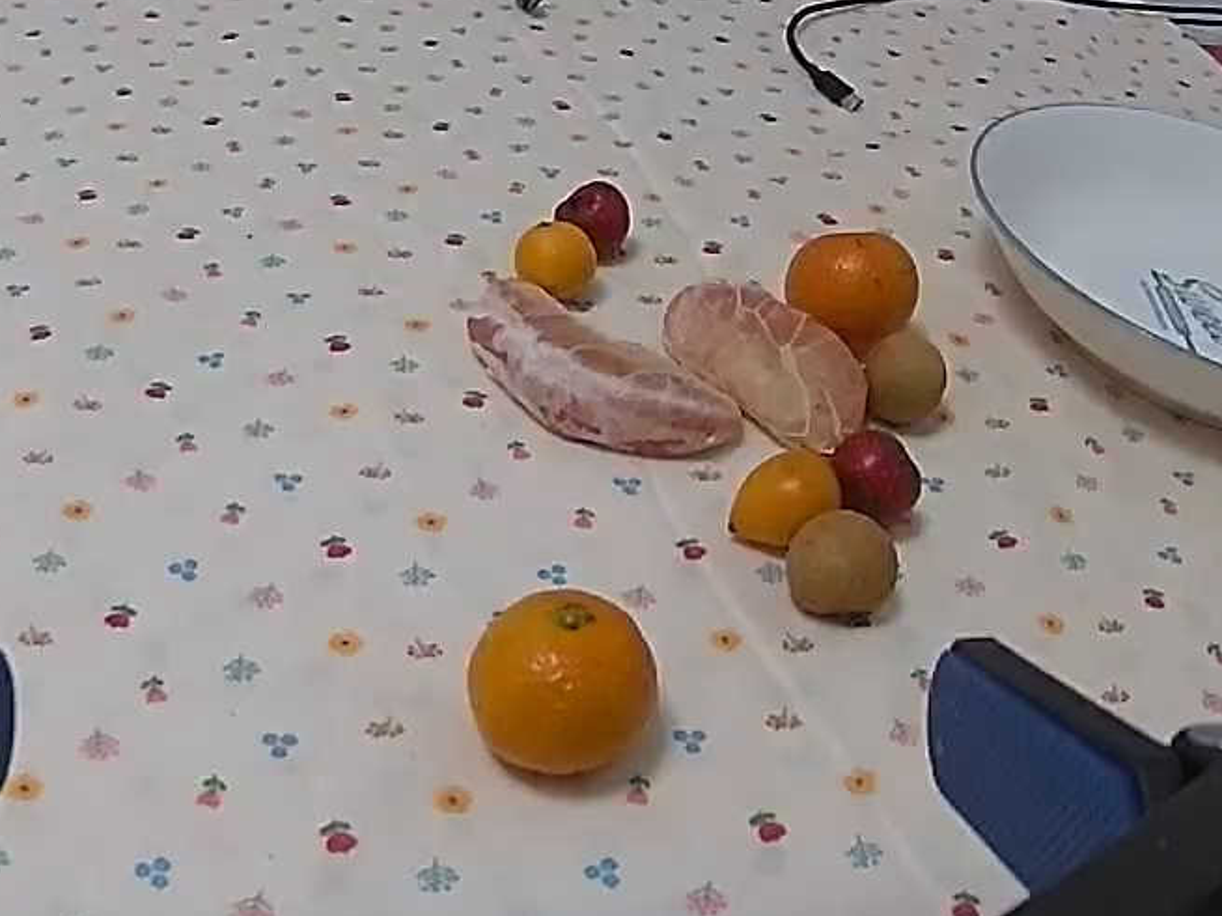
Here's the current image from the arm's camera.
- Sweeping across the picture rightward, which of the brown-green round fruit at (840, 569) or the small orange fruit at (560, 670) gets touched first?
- The small orange fruit.
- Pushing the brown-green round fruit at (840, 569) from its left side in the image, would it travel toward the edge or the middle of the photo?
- The edge.
